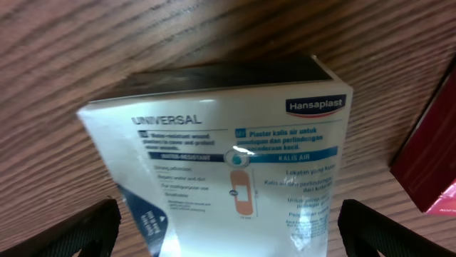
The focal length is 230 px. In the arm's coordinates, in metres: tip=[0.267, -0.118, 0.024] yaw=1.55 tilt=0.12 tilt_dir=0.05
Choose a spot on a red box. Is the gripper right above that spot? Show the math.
Red box: at (423, 168)
Going straight down, the gripper lands at: (225, 212)
Gap right in the picture ≈ 0.090 m
Gap up in the picture ≈ 0.011 m
Picture right, in the arm's axes = (cos(yaw), sin(yaw)) = (cos(1.55), sin(1.55)) = (0.021, 1.000)
Picture up, in the arm's axes = (-sin(yaw), cos(yaw)) = (-1.000, 0.021)
Move = gap right × picture right + gap up × picture up = 0.090 × (0.021, 1.000) + 0.011 × (-1.000, 0.021) = (-0.009, 0.090) m
New position = tip + move = (0.267, -0.118) + (-0.009, 0.090) = (0.258, -0.028) m
Distance to move = √((-0.009)² + 0.090²) = 0.090 m
Lined up (within 0.02 m)? 0.090 ≥ 0.02, so no
